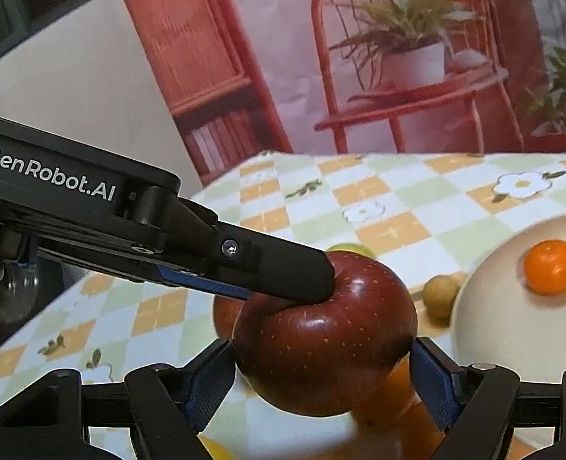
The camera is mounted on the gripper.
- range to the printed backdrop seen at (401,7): 0.812 m.
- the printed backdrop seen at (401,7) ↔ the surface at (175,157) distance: 0.751 m.
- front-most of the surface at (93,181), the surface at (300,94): The surface at (93,181).
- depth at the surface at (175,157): 1.252 m.
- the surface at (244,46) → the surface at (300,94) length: 0.157 m.
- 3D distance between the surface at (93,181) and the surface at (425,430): 0.160 m.
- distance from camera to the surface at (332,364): 0.124 m.
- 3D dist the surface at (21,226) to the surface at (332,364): 0.102 m.
